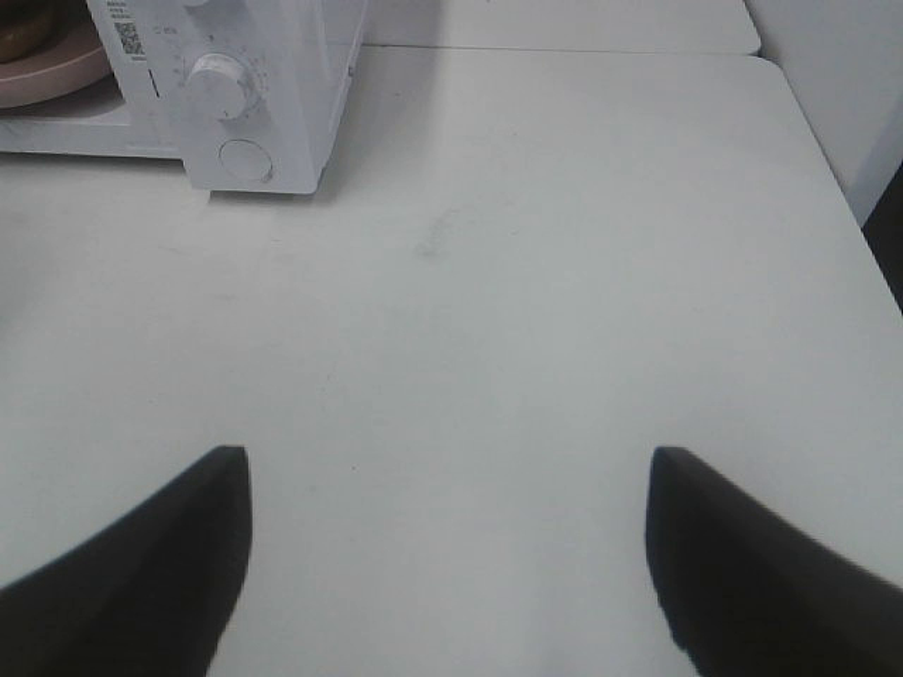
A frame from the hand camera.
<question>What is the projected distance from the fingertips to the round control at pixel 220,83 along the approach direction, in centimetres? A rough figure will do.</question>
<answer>36 centimetres.</answer>
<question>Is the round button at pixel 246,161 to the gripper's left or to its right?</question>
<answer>Left.</answer>
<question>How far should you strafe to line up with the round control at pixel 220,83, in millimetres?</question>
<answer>Left 135 millimetres.</answer>
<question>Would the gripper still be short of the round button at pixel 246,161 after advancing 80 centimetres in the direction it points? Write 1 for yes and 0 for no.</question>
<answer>0</answer>
